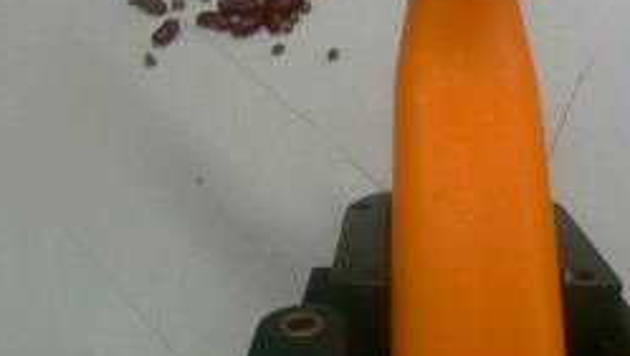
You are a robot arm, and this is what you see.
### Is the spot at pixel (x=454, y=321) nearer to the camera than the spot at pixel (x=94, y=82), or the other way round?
The spot at pixel (x=454, y=321)

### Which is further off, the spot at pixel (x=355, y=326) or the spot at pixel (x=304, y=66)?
The spot at pixel (x=304, y=66)

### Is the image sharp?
No, the image is somewhat soft and low in detail.

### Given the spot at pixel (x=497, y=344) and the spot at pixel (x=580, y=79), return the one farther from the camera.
The spot at pixel (x=580, y=79)

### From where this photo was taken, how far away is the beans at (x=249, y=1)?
25.8 cm

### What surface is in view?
It is a pale, flat surface with a few thin dark lines on it.

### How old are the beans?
The photo can't show how old the beans are.

